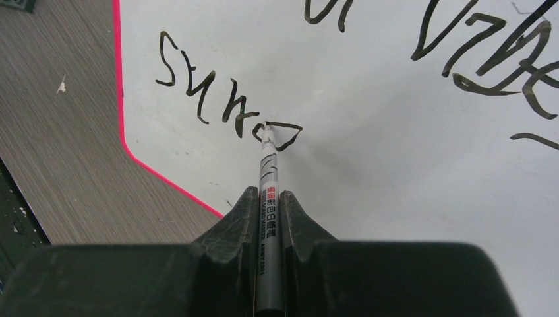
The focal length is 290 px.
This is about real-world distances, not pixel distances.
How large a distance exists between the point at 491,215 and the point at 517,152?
43mm

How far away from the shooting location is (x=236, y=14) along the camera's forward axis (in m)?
0.163

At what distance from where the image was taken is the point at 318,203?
218mm

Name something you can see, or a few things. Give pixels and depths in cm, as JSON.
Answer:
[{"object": "grey whiteboard marker", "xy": [269, 218], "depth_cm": 12.2}, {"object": "board", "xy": [395, 185], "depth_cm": 18.1}]

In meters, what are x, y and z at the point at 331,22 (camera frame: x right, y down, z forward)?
(0.029, -0.071, 0.145)

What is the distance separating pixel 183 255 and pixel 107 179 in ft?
1.077

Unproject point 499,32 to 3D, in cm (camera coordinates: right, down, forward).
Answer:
(9.5, -5.5, 12.0)

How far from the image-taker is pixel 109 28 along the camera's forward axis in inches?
12.83

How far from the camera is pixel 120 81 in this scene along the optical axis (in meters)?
0.235

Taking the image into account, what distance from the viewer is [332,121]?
0.175 metres

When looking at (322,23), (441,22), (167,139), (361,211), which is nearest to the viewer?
(441,22)

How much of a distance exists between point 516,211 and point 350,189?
0.093m

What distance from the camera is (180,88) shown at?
0.212 meters

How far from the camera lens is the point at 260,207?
130 mm

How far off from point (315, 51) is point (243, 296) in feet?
0.428

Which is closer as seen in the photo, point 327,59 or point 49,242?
point 327,59

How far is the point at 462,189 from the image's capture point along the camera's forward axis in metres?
0.164

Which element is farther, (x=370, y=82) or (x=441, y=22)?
(x=370, y=82)
